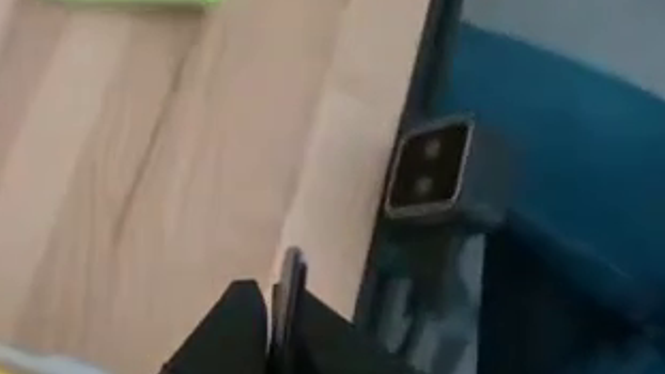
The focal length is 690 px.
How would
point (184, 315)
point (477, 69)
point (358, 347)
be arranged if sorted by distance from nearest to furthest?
1. point (358, 347)
2. point (184, 315)
3. point (477, 69)

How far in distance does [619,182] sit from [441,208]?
1.508 ft

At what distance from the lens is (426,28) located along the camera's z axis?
1.205ft

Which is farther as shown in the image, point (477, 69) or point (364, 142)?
point (477, 69)

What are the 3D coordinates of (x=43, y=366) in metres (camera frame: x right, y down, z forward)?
(-0.105, 0.066, 0.237)

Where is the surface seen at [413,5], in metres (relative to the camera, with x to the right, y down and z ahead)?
(0.039, -0.092, 0.366)

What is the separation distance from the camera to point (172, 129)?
284mm

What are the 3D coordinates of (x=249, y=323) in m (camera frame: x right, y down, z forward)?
(-0.011, 0.018, 0.088)

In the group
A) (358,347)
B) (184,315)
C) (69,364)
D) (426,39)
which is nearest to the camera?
(358,347)

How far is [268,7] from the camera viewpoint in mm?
319

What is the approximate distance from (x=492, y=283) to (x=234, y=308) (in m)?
0.709

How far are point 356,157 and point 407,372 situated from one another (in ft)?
0.842

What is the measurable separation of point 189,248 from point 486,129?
134mm

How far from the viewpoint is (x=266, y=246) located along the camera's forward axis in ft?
0.978

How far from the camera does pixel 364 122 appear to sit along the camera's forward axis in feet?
1.104

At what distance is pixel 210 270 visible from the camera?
28.2 centimetres

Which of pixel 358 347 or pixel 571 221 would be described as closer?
pixel 358 347

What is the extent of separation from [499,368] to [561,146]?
0.806ft

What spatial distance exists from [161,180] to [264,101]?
6.2 cm

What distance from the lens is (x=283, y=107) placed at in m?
0.314

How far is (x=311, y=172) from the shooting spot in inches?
12.46

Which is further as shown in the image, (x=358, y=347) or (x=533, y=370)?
(x=533, y=370)

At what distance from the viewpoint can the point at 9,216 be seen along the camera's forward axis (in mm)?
242
